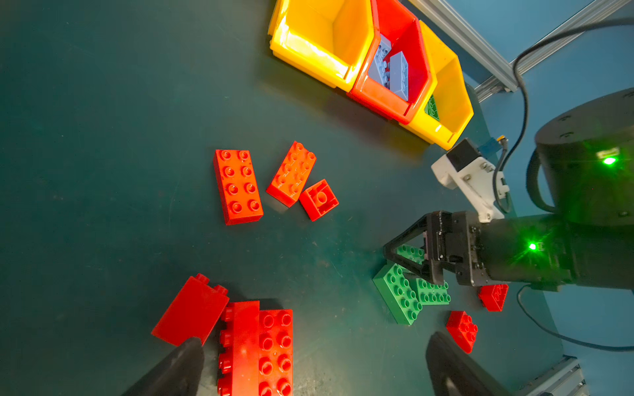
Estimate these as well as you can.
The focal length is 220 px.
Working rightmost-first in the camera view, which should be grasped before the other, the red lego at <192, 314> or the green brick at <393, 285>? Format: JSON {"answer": "the green brick"}
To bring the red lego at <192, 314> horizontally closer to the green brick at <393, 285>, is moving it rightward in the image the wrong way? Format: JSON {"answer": "no"}
